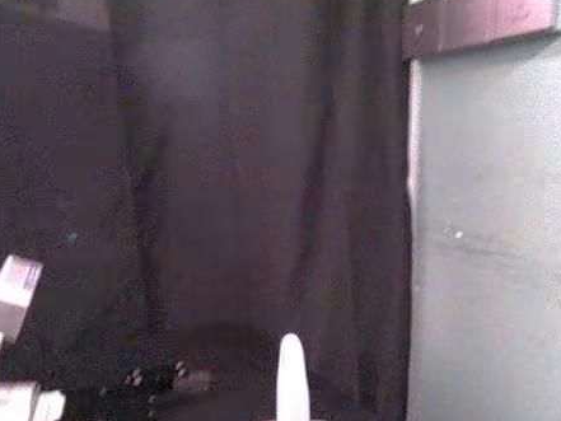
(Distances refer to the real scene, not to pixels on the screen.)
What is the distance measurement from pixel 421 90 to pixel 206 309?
54.8 centimetres

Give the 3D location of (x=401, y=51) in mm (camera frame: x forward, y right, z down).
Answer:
(879, 204, -268)

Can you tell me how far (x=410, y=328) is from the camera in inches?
36.69

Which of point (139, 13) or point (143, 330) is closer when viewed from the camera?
point (139, 13)

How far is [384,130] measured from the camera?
896mm

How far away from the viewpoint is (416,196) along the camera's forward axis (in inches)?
36.26

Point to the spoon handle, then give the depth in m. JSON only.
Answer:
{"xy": [290, 406], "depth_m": 0.146}

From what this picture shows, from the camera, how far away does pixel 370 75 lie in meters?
0.89

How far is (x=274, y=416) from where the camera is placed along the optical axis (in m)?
0.62

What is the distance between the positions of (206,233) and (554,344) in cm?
57.2

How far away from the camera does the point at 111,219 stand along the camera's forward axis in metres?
0.82

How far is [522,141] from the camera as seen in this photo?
0.75 meters

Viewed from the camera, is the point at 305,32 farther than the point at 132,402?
Yes

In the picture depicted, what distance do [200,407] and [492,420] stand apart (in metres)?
0.50

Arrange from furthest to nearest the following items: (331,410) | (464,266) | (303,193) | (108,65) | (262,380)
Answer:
(303,193) → (464,266) → (108,65) → (262,380) → (331,410)

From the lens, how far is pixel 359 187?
2.994 feet

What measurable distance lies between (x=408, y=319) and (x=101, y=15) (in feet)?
2.39

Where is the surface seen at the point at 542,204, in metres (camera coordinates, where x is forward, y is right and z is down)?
(0.726, 0.371, -0.008)
